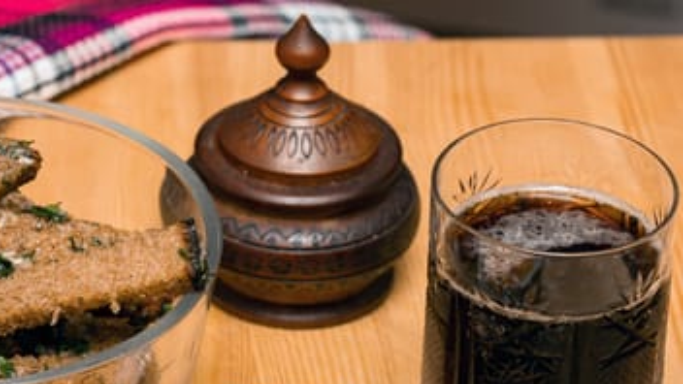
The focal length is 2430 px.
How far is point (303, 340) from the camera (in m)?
0.861
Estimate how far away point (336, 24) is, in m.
1.116
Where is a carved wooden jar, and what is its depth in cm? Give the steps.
Location: (307, 196)
Endpoints: (295, 22), (319, 324)
Apparent span = sqrt((319 - 295)^2 + (324 - 22)^2) = 303 px
Physical span: about 10.5 cm
Depth = focal length * physical span / apparent span = 2430 * 10.5 / 303 = 84.2 cm
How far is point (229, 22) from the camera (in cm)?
107.9
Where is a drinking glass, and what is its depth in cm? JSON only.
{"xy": [546, 309], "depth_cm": 73.1}
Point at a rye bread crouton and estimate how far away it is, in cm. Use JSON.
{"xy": [43, 289], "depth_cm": 75.9}
